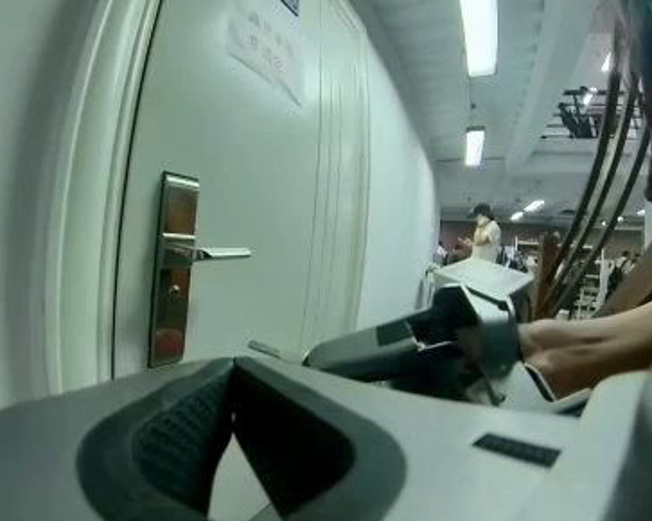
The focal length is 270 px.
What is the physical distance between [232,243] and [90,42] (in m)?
0.417

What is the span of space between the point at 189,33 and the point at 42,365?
58.4 cm

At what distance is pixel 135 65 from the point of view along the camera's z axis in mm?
267

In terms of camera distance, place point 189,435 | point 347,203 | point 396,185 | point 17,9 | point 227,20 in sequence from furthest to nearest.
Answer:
point 396,185 > point 347,203 > point 227,20 > point 17,9 > point 189,435

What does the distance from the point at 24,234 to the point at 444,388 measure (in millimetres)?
431

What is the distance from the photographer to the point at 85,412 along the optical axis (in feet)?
0.165

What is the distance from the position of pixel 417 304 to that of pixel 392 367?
327.7cm

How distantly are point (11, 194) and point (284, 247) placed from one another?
569 millimetres

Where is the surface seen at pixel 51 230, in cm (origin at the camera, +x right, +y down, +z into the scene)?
(-30.0, -2.6, 19.8)

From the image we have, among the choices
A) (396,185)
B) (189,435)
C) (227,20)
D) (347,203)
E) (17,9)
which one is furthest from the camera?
(396,185)

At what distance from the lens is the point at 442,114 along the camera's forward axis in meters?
2.781

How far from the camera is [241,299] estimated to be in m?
0.554

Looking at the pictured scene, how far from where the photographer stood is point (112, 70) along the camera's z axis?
23.0 cm

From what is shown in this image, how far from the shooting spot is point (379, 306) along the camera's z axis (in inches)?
65.91

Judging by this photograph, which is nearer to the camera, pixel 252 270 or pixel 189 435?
pixel 189 435

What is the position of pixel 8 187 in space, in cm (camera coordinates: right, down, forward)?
(-34.0, -7.4, 15.5)

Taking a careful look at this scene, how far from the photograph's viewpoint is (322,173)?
0.815 metres

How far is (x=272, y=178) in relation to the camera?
1.964 ft

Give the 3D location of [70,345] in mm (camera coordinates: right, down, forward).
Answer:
(-309, 124, 238)

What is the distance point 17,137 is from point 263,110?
48.6cm

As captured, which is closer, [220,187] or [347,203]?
[220,187]

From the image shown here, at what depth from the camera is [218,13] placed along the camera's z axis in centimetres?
38.5

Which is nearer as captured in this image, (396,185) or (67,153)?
(67,153)
